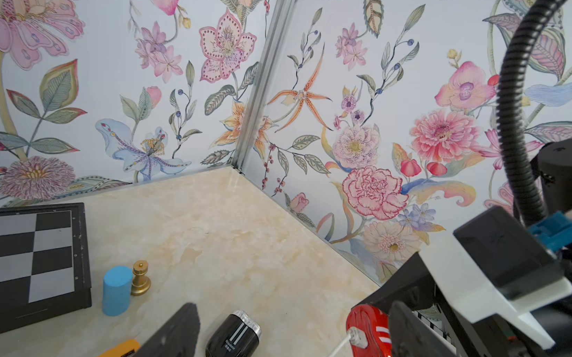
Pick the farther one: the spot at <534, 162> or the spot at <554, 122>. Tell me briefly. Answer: The spot at <554, 122> is farther.
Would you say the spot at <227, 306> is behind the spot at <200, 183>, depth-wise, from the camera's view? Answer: no
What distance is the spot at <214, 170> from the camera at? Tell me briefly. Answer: About 0.684 m.
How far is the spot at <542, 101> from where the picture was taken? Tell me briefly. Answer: It's roughly 0.400 m from the lens.
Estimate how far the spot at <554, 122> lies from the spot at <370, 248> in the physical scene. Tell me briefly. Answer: Somewhere around 0.431 m.
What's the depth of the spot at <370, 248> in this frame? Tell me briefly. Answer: Depth: 0.622 m.
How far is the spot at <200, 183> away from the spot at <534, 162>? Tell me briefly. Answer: My estimate is 0.602 m.
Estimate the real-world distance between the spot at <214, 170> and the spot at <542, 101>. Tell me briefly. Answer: approx 0.728 m
